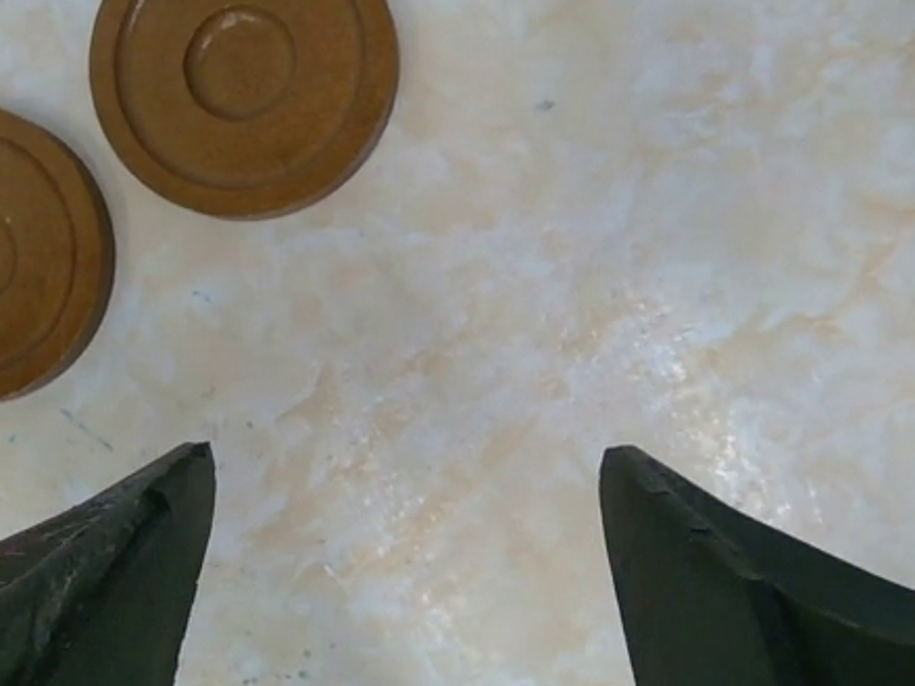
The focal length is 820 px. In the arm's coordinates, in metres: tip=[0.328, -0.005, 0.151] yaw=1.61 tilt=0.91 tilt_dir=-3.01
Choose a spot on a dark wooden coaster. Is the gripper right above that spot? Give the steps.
Dark wooden coaster: pixel (244, 49)
Where the gripper would land: (461, 419)
Offset right in the picture ≈ -0.074 m
Offset up in the picture ≈ 0.129 m
Picture right, in the arm's axes = (cos(yaw), sin(yaw)) = (cos(1.61), sin(1.61)) = (-0.039, 0.999)
Picture up, in the arm's axes = (-sin(yaw), cos(yaw)) = (-0.999, -0.039)
Move = offset right × picture right + offset up × picture up = -0.074 × (-0.039, 0.999) + 0.129 × (-0.999, -0.039) = (-0.126, -0.079) m
Target = tip + move = (0.328, -0.005) + (-0.126, -0.079) = (0.202, -0.084) m
Length of the move = √((-0.126)² + (-0.079)²) = 0.149 m
Lined up (within 0.02 m)? 0.149 ≥ 0.02, so no
